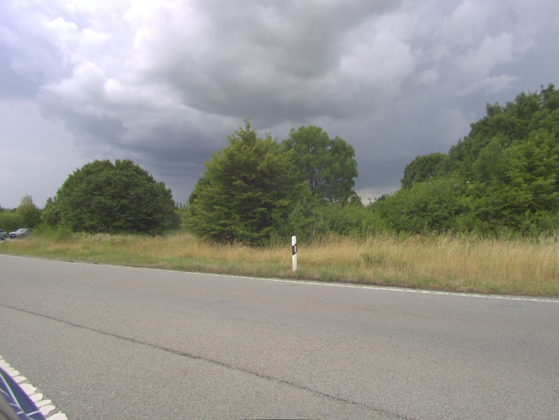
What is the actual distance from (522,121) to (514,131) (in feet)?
2.31

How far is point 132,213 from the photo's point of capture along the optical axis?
30228 mm

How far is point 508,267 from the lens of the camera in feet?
30.1

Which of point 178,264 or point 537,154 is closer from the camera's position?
point 178,264

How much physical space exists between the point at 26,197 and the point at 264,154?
71.0 m

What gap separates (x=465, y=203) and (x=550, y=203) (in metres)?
4.47

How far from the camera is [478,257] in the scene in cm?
1131

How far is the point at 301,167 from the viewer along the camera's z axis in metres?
24.0

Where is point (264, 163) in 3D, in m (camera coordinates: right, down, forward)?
(-0.80, -2.36, 18.34)

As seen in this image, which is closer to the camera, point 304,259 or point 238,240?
point 304,259

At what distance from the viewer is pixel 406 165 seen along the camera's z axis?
4388 cm

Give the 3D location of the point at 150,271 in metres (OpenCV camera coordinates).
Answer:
(-4.01, 1.85, 10.90)

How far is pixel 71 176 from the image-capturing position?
3925 cm

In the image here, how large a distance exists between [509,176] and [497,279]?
15119 mm

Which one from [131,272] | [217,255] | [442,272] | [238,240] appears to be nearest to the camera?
[442,272]

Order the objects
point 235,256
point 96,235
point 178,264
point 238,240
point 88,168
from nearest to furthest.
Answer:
1. point 178,264
2. point 235,256
3. point 238,240
4. point 96,235
5. point 88,168

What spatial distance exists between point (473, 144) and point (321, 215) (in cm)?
1487

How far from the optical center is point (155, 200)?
1343 inches

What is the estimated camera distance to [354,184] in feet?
85.7

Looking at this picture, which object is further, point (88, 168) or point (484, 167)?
point (88, 168)

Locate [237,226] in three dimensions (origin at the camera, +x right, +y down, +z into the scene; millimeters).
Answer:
(-2226, 858, 18340)

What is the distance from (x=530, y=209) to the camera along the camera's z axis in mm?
18645

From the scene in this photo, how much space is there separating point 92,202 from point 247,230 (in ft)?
60.6
